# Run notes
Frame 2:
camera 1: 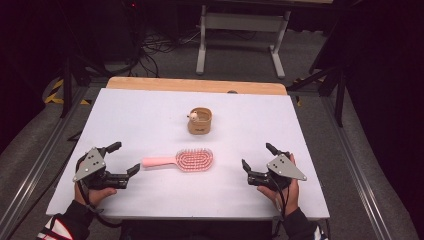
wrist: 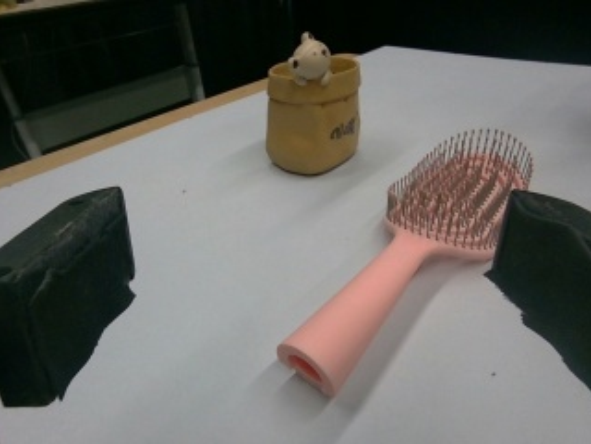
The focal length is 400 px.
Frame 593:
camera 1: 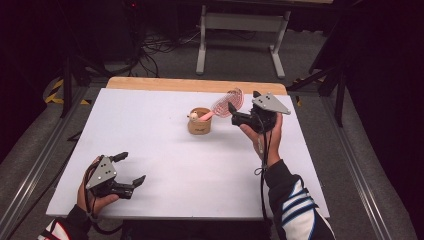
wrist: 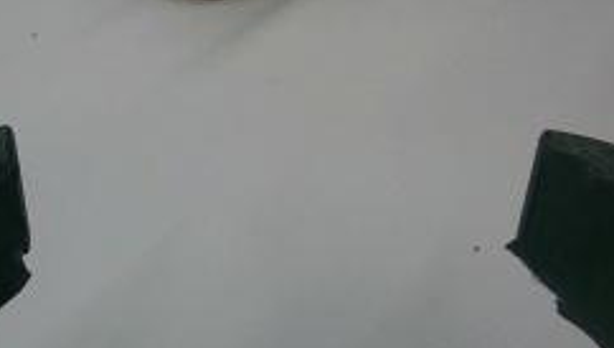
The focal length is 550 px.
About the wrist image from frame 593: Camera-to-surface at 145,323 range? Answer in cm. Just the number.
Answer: 15.7
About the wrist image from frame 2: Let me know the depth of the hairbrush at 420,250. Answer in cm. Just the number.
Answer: 21.9
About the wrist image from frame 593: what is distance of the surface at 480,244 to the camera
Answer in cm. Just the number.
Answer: 17.5
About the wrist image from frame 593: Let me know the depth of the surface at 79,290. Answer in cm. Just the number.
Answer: 16.6
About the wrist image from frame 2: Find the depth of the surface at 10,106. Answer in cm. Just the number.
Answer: 136.3
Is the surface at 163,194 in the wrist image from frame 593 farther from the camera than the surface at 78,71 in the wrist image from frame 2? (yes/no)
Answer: no
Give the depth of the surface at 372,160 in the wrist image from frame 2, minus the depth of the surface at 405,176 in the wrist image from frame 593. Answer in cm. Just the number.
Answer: 15.9
